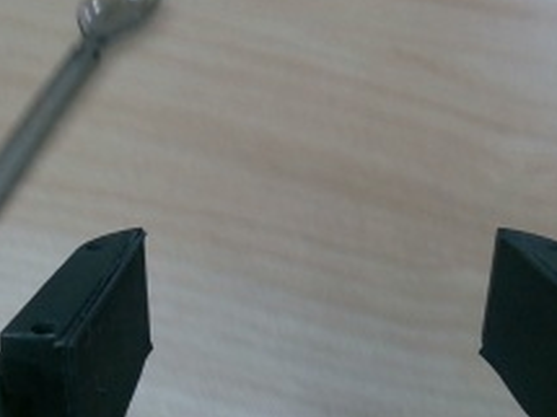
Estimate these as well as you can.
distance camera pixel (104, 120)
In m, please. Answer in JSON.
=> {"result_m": 0.198}
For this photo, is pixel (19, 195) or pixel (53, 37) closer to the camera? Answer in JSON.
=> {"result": "pixel (19, 195)"}
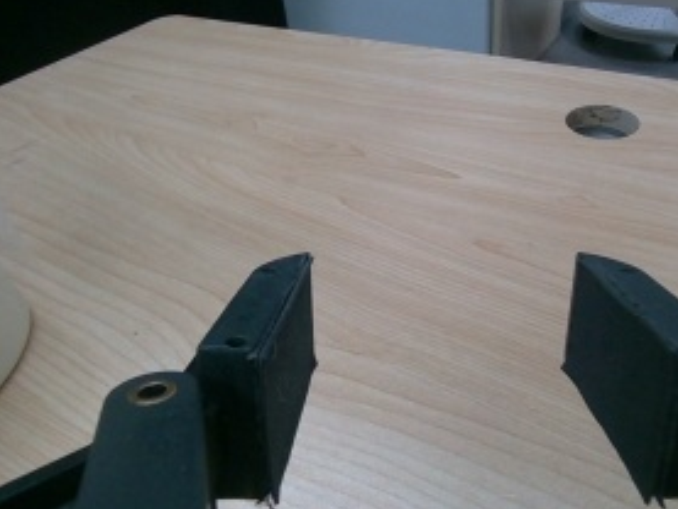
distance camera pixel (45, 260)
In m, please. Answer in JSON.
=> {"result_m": 0.328}
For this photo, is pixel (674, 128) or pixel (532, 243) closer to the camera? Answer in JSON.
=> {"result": "pixel (532, 243)"}
